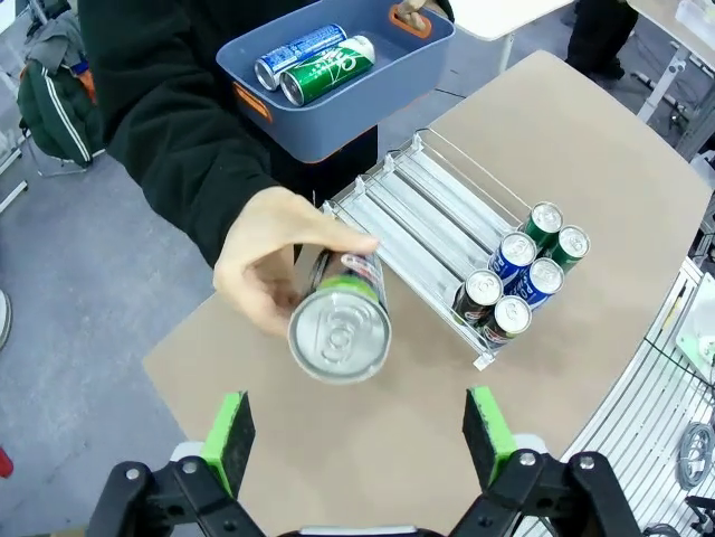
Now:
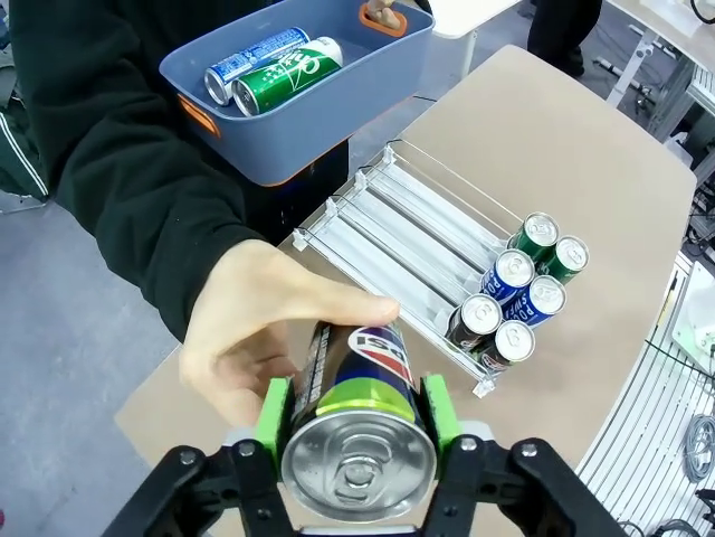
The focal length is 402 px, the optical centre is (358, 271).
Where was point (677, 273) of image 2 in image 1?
[687, 282]
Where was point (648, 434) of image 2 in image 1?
[643, 433]
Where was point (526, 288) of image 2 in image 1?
[527, 267]
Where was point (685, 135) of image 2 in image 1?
[713, 154]
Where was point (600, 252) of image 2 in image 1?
[608, 249]
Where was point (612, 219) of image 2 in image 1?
[623, 220]
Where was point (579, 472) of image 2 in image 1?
hidden
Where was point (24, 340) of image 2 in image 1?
[53, 298]
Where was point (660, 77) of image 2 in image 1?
[696, 96]
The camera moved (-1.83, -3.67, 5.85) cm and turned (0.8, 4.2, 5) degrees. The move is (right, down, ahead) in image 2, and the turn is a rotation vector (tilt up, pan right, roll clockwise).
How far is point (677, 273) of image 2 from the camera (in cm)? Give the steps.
Match in image 1: (687, 282)
Lens distortion: too large to triangulate
Estimated depth ≈ 76.8 cm
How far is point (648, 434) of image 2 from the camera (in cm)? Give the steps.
Match in image 1: (643, 433)
Lens distortion: too large to triangulate
Estimated depth ≈ 62.8 cm
